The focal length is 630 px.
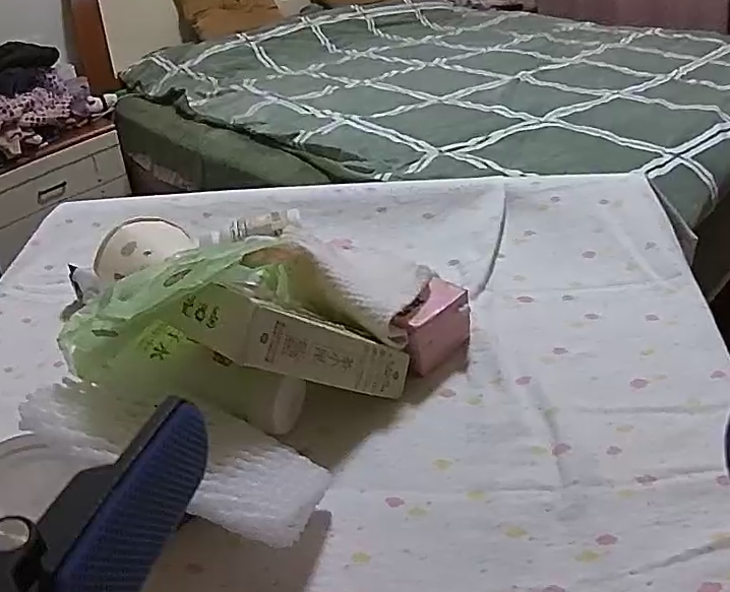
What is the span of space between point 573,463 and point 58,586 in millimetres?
283

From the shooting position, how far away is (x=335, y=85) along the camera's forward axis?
1.786m

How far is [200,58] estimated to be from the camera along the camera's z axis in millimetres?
2119

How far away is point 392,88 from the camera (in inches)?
66.30

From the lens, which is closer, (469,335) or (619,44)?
(469,335)

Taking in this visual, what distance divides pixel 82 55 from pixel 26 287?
2.047m

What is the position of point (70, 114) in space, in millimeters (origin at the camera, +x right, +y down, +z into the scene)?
(-1081, -614, 2003)

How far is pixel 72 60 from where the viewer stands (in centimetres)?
222.3

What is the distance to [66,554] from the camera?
7.8 cm

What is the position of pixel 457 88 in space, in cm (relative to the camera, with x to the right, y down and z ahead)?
(24.4, -56.5, 162.5)

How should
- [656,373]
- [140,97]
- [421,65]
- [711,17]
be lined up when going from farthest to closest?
[711,17], [140,97], [421,65], [656,373]

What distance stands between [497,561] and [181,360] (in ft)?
0.636

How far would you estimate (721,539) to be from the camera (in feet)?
0.807

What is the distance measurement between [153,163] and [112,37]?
72.7 centimetres

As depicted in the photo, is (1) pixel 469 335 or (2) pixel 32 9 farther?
(2) pixel 32 9

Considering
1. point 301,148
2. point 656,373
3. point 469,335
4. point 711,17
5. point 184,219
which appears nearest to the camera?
point 656,373

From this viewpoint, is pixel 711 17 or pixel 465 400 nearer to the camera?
pixel 465 400

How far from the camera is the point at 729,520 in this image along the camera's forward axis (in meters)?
0.254

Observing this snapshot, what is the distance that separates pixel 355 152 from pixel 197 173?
63.7 centimetres

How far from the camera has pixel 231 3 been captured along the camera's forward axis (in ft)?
7.686

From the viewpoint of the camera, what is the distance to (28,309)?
0.516 m

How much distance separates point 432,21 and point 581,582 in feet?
8.979

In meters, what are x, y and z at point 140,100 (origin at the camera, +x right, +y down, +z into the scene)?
(-0.844, -0.691, 2.113)
